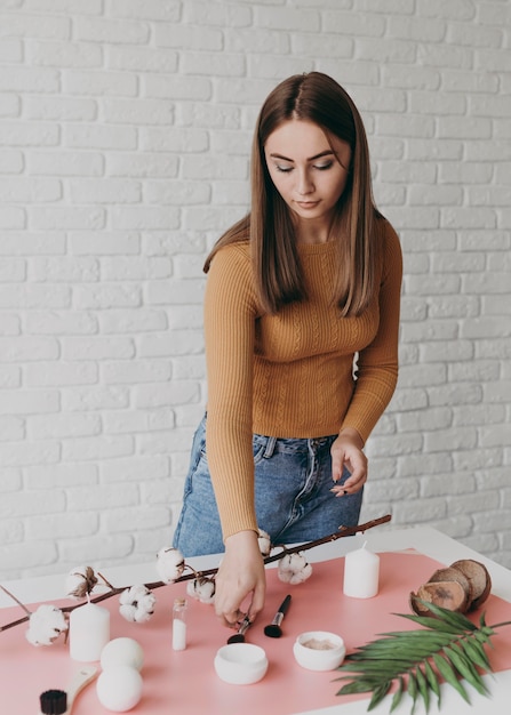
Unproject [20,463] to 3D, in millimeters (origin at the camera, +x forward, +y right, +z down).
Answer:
(2539, -728, 327)

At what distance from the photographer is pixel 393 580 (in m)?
1.46

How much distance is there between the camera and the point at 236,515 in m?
1.31

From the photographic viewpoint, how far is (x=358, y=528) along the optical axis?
1455 mm

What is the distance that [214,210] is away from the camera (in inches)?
103

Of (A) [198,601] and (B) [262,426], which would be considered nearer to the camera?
(A) [198,601]

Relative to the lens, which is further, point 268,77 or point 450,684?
point 268,77

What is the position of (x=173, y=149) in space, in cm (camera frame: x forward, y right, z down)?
(255, -26, -65)

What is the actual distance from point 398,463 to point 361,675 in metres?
1.93

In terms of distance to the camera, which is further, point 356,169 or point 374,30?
point 374,30

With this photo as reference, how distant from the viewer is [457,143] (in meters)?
2.90

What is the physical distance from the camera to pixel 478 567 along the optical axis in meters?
1.36

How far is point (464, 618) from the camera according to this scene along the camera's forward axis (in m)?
1.20

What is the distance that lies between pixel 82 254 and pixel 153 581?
1.34 metres

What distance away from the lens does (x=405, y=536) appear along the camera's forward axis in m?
1.67

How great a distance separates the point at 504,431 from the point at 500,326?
0.41 m

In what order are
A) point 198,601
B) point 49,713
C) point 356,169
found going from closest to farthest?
point 49,713 < point 198,601 < point 356,169

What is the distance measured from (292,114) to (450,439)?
6.16 ft

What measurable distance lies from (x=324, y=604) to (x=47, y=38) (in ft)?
6.00

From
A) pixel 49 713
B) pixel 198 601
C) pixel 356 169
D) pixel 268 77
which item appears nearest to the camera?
pixel 49 713

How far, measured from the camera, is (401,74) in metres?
2.79

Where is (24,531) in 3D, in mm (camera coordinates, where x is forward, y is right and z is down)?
(2576, -725, 547)

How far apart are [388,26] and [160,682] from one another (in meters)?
2.33
